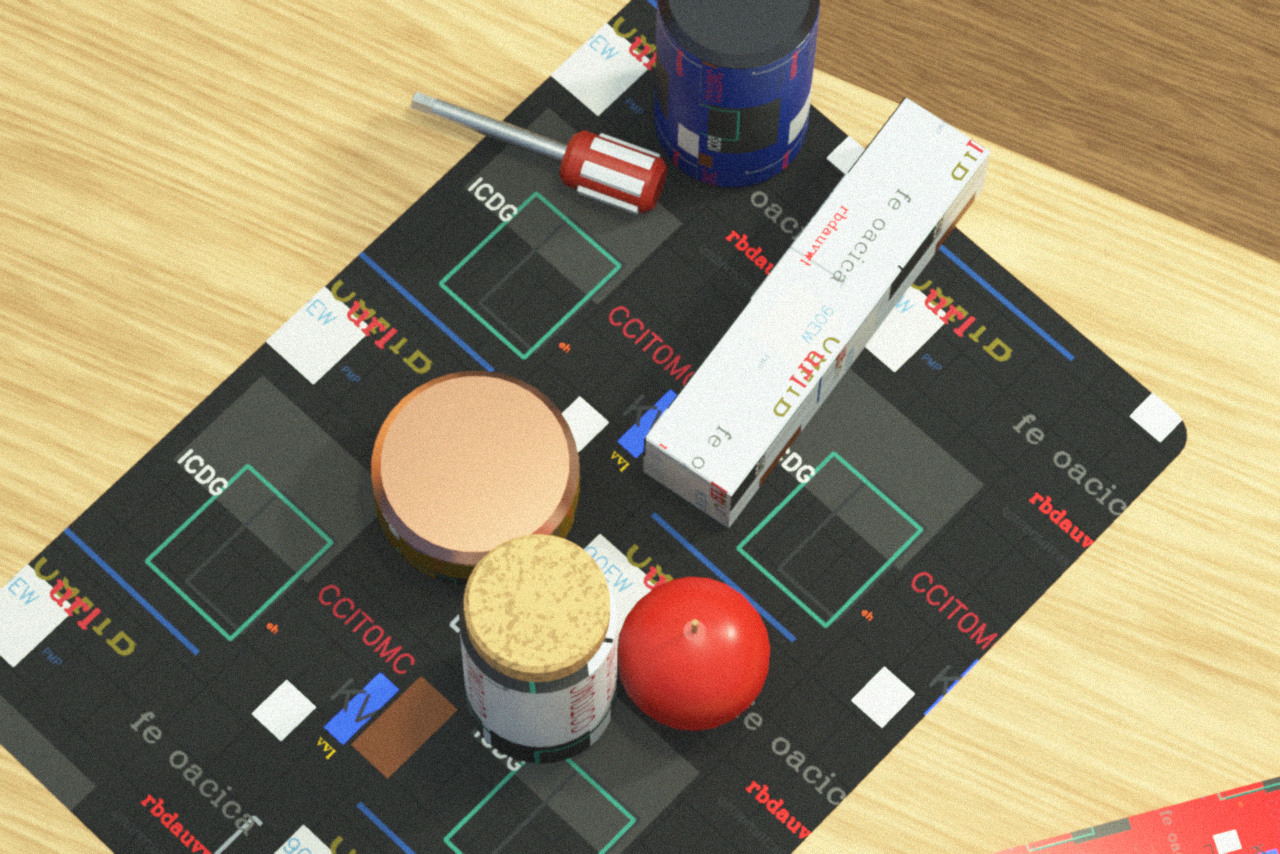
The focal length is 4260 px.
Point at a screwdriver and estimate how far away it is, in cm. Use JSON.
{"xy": [580, 160], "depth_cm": 179.8}
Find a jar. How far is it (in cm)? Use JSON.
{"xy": [539, 649], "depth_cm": 162.0}
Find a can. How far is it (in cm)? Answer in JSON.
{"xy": [472, 471], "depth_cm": 173.4}
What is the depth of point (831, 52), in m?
2.73
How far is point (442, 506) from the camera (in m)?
1.73
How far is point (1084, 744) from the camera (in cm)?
173.0
